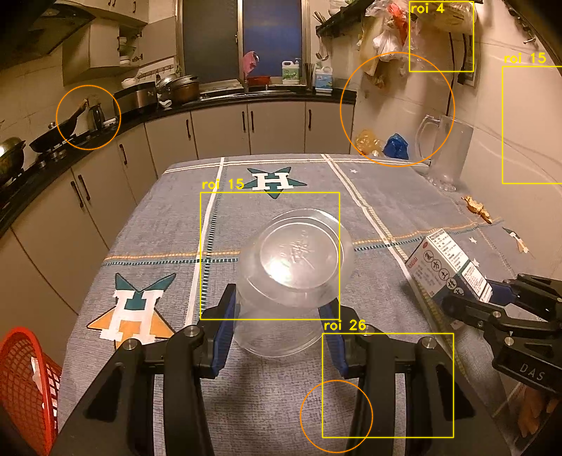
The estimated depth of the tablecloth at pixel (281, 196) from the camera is 30 cm.
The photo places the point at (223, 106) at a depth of 115 cm.
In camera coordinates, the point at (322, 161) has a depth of 41 cm.
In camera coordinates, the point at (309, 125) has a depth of 127 cm.
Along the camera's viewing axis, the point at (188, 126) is 120 cm out.
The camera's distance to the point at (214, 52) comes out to 131 cm.
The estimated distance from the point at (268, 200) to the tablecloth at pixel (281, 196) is 2 cm.
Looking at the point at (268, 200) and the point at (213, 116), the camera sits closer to the point at (268, 200).
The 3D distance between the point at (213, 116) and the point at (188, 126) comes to 18 cm.
